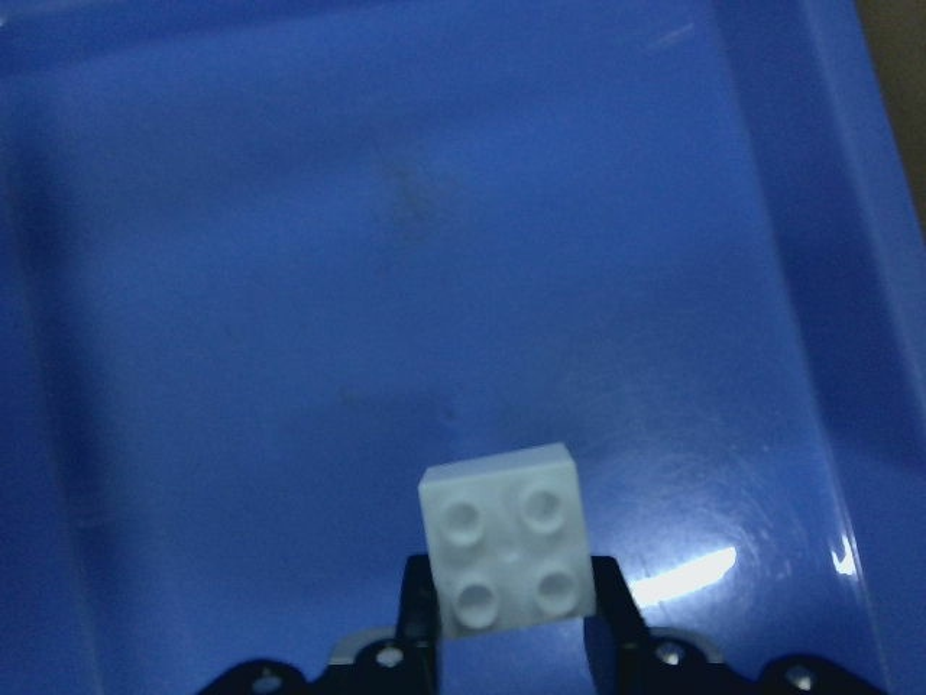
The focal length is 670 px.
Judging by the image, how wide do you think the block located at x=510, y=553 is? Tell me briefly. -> The physical width of the block located at x=510, y=553 comes out to 3.4 centimetres.
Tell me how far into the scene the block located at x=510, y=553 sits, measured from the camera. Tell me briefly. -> In this image, the depth of the block located at x=510, y=553 is roughly 14.7 centimetres.
